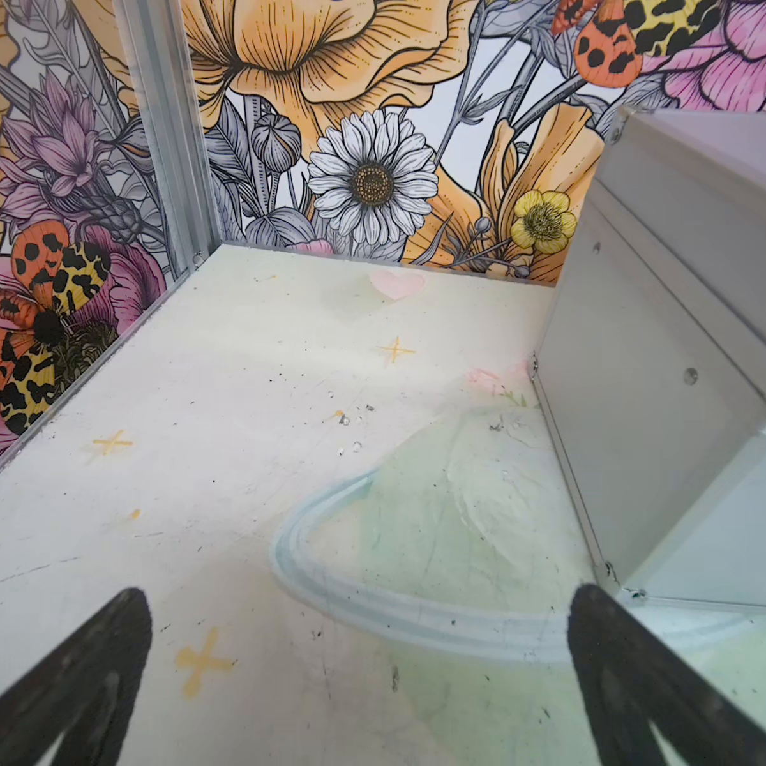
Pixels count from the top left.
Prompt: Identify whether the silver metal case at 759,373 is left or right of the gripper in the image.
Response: right

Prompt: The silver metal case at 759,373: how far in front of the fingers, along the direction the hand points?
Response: 0.05 m

